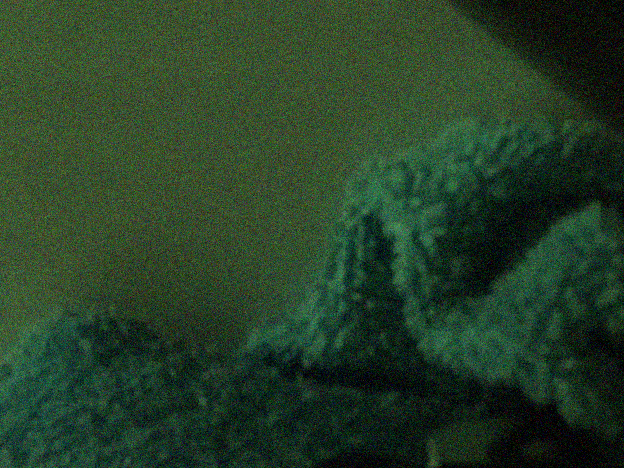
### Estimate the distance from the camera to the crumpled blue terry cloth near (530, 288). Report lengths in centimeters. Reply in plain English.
The crumpled blue terry cloth near (530, 288) appears at a camera distance of 14.3 cm.

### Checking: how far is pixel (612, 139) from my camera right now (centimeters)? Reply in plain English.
Looking through the camera, pixel (612, 139) is about 15.4 cm away.

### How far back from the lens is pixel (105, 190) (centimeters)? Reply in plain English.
The distance from the camera to pixel (105, 190) comes out to 18.4 cm.

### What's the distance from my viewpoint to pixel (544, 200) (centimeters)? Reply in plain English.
By my estimate, pixel (544, 200) is 15.2 cm from the camera.

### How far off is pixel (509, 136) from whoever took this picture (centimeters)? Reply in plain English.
Pixel (509, 136) is at a depth of 15.2 cm.

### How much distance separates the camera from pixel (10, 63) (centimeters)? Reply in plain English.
Seen from the camera, pixel (10, 63) lies at a depth of 17.6 cm.

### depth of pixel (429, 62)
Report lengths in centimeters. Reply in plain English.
The camera sees pixel (429, 62) at a depth of 17.1 cm.

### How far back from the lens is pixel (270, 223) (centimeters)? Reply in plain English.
Measured from the camera, pixel (270, 223) is 18.5 cm away.

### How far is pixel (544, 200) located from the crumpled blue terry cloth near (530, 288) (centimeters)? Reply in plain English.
The straight-line distance between pixel (544, 200) and the crumpled blue terry cloth near (530, 288) is 1.5 cm.

